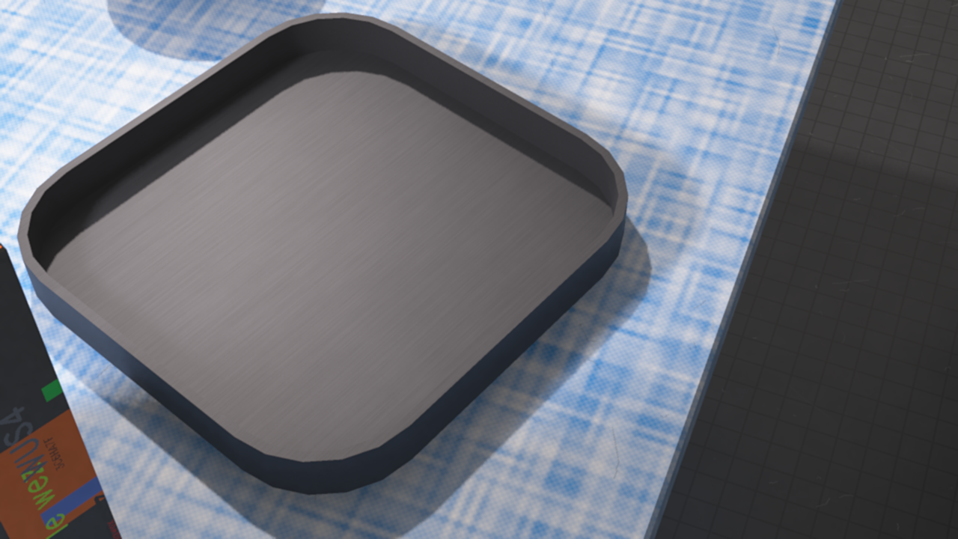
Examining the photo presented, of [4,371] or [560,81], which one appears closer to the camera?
[4,371]

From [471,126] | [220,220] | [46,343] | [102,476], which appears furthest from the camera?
[471,126]

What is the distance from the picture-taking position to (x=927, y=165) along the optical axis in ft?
4.919

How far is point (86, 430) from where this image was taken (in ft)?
1.784

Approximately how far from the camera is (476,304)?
58.3 centimetres

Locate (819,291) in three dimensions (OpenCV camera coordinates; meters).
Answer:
(0.350, 0.023, 1.379)

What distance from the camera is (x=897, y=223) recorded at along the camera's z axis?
1.442 meters

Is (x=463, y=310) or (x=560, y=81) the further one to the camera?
(x=560, y=81)

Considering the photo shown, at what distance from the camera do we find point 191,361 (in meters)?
0.562

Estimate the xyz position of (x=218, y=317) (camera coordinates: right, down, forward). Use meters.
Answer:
(-0.112, 0.020, 0.578)

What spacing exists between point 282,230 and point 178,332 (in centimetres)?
7.1

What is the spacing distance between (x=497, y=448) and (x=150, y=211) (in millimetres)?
204

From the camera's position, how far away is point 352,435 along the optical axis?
53.9 centimetres

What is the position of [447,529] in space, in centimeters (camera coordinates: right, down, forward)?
(-1.2, 10.0, 51.4)

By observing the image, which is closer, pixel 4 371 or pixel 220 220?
pixel 4 371

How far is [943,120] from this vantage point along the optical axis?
154.7 centimetres

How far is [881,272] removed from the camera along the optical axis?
1.397 m

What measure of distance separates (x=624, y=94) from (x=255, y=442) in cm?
27.6

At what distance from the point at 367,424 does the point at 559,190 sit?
0.156m

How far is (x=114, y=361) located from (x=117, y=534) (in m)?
0.132

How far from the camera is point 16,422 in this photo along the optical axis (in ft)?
1.235

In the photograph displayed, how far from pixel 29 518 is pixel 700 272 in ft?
1.028

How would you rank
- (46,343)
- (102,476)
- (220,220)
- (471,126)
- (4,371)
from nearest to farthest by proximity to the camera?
(4,371)
(102,476)
(46,343)
(220,220)
(471,126)
